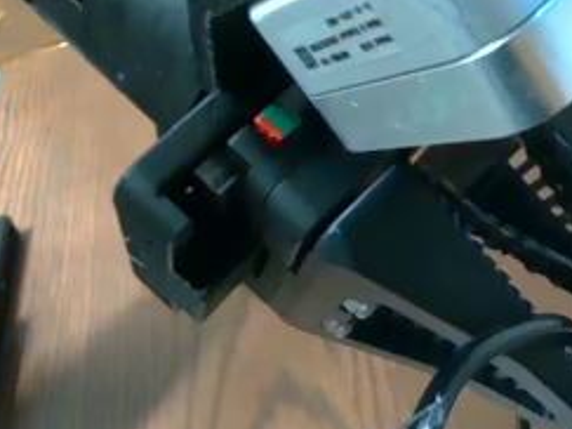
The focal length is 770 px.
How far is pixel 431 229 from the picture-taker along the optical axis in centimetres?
13.7

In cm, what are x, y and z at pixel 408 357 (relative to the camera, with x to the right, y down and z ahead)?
(2.8, 3.3, 17.3)

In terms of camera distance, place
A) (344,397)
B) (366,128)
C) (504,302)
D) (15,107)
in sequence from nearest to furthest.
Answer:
(366,128) < (504,302) < (344,397) < (15,107)

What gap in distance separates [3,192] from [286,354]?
0.348m

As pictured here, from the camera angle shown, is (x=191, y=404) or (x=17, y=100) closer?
(x=191, y=404)

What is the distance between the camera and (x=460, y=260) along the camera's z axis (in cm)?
14.1

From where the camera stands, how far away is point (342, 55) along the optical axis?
114 millimetres

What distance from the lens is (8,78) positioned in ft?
2.850

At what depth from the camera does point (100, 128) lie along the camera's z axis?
2.354ft

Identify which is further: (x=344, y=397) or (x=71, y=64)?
(x=71, y=64)

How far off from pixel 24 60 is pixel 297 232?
2.739ft

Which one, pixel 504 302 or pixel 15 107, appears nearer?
pixel 504 302

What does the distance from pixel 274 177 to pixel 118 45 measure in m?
0.046

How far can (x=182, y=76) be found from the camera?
15.3 cm

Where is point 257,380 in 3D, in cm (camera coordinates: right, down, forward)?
(-1.4, 9.3, 42.8)

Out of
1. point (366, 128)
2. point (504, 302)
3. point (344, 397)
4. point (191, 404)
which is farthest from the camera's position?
point (191, 404)

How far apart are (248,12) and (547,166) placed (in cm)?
6.7

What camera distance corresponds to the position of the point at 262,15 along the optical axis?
12.4cm

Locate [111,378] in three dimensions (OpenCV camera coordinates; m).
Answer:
(-0.101, 0.097, 0.465)

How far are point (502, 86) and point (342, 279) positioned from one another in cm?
5.3

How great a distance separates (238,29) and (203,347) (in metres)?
0.346

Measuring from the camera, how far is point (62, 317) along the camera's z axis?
1.714 ft

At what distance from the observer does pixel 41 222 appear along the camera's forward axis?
62.3cm
